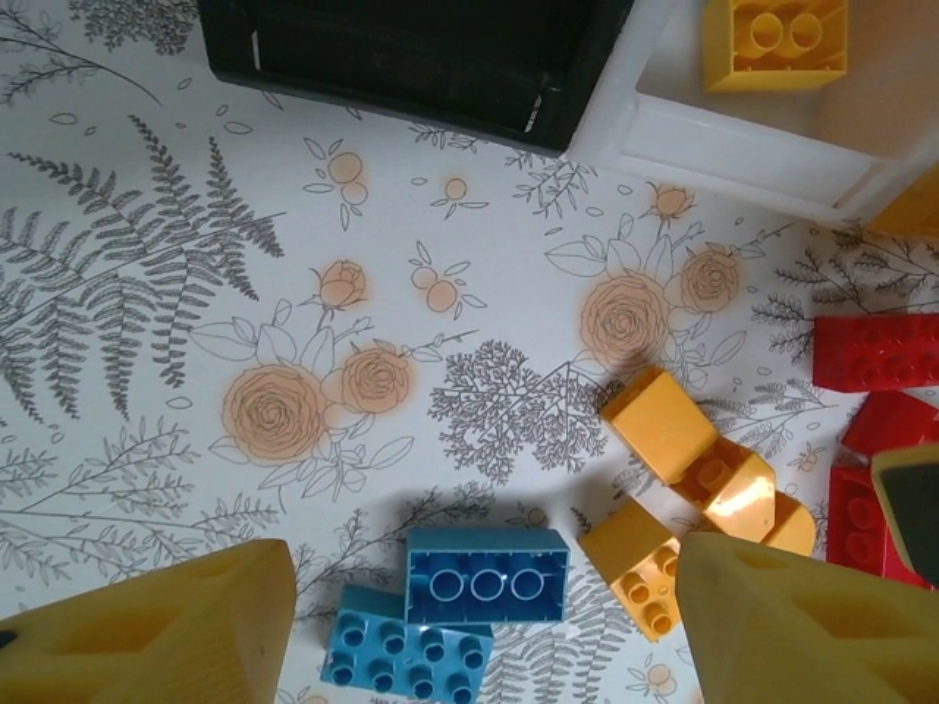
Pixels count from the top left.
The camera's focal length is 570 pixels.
Q1. If this image loads line by line from the top down, which of the yellow brick at pixel (653, 414) or the blue lego at pixel (379, 653) appears on screen first?
A1. the yellow brick

Q2. From the camera's viewpoint, should the blue lego at pixel (379, 653) be moved left or right to close the sideways gap to the yellow brick at pixel (653, 414)?
A2. right

Q3. If the left side of the image is trimmed away right up to the gripper, is the yellow brick at pixel (653, 414) removed?
A3. no

Q4. If the camera wanted to lean toward the white container at pixel (826, 154), which way would it lean, left or right?
A4. right

Q5. With a dark bar growing down from the image's top, would the blue lego at pixel (379, 653) stay uncovered longer than the yellow brick at pixel (653, 414)?
A5. yes

